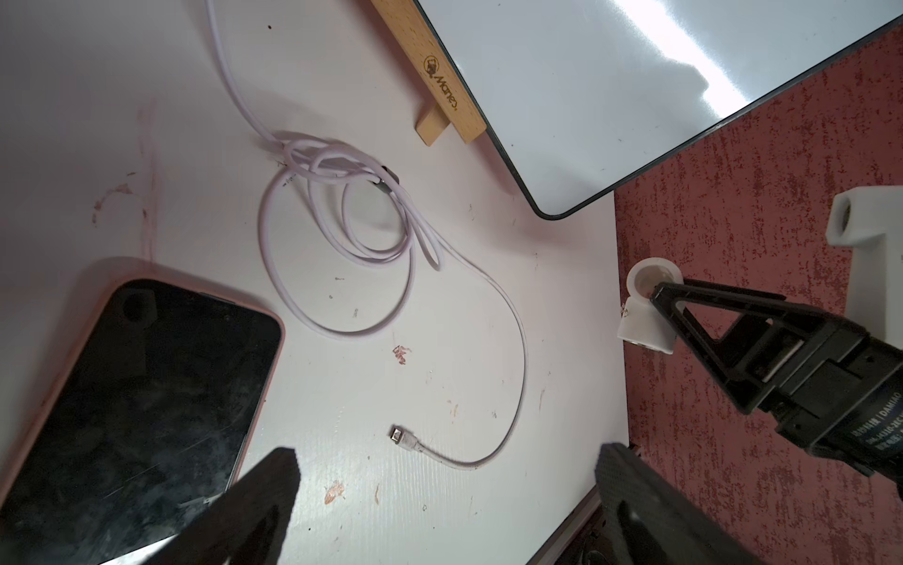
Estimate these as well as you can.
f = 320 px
> Figure out whether the phone at (136, 452) lies left or right of the hand. Tell me briefly.
left
> what's the side-to-side gap from the fingers to the small white fitting at (644, 328)
Measure in millimetres. No need to be exact. Tell me briefly.
143 millimeters right, roughly.
> How far am I from the white board at (600, 83), measured at the fingertips (millimetres)? No need to be exact. Tell me briefly.
It measures 268 millimeters.
> How far forward must the end effector still travel before its fingertips draw level with the small white fitting at (644, 328) (millimetres)? No need to be exact. Tell me briefly.
Approx. 128 millimeters.
> Along the approach axis only, how far from the fingertips to the phone at (136, 452) (millimetres)? No need to be exact. Tell me briefly.
Something like 28 millimeters.
